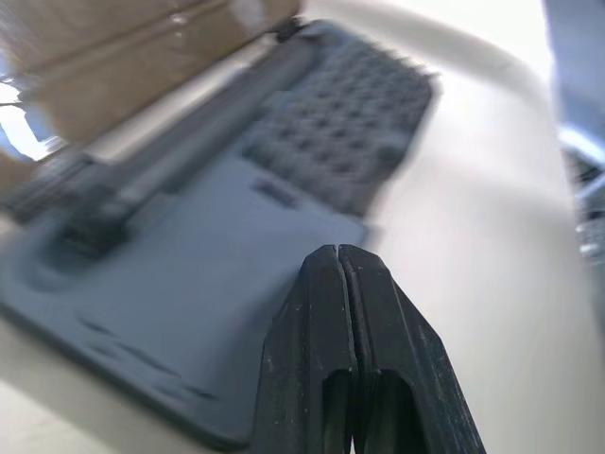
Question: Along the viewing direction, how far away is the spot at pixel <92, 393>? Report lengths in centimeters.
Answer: The camera is 8.1 centimeters from the spot at pixel <92, 393>.

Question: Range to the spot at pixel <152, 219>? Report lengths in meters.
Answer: I'd say 0.097 meters.

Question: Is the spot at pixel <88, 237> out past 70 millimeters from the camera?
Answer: Yep

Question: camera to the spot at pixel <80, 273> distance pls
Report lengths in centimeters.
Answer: 8.5 centimeters from the camera.

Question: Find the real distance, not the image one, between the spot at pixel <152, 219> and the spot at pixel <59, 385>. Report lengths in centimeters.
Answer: Best guess: 4.2 centimeters.

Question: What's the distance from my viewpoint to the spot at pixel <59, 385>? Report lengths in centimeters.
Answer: 8.1 centimeters from the camera.

